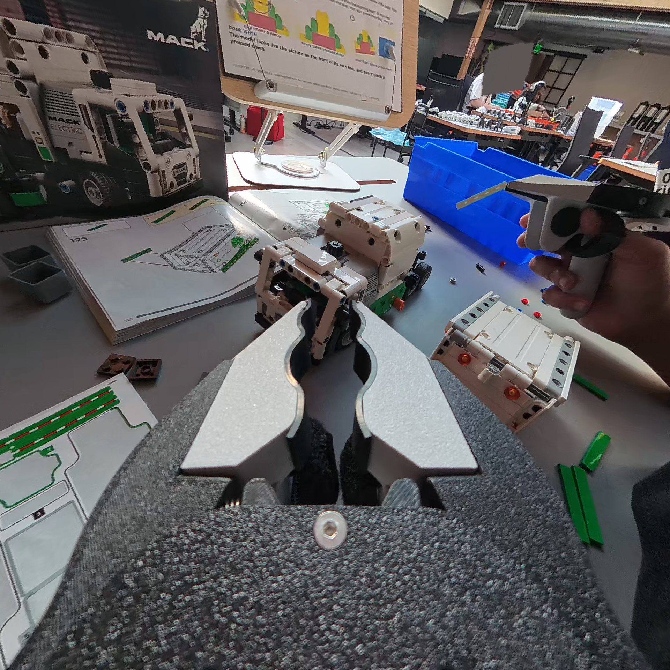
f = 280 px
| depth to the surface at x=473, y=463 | 6.5 centimetres |
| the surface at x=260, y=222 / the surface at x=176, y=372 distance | 23.4 centimetres |
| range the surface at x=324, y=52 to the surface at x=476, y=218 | 33.2 centimetres |
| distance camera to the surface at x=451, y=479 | 6.2 centimetres |
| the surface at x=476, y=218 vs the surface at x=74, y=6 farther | the surface at x=476, y=218 |
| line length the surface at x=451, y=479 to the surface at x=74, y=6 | 40.0 centimetres |
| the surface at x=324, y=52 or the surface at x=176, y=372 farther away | the surface at x=324, y=52 |
